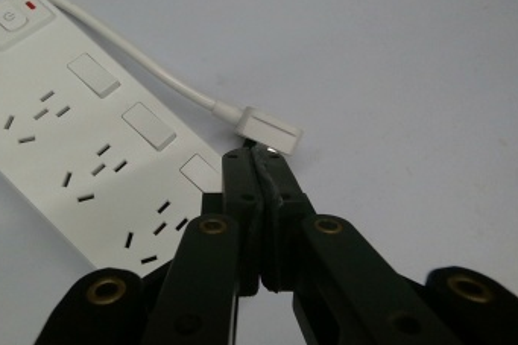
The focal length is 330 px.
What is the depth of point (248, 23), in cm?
24.4
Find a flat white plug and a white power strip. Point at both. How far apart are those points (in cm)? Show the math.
Flat white plug: pixel (274, 128), depth: about 18.1 cm
White power strip: pixel (58, 134), depth: about 17.1 cm
Gap across the image: about 11.4 cm
Depth gap = 18.1 - 17.1 = 1.0 cm
Straight-line distance = sqrt(gap across the image^2 + depth gap^2) = sqrt(11.4^2 + 1.0^2) = 11.4 cm
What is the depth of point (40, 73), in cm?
18.1
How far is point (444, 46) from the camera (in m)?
0.269
